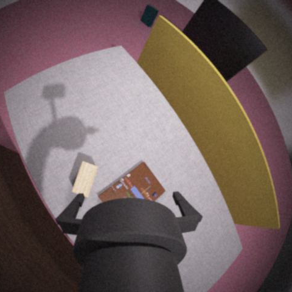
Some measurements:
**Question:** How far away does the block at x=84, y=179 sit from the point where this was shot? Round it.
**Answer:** 0.34 m

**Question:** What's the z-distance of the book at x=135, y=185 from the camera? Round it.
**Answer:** 0.43 m

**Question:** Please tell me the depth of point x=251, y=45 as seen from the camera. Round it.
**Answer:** 0.80 m

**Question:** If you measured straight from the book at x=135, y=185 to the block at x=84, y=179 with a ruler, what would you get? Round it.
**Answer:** 0.16 m

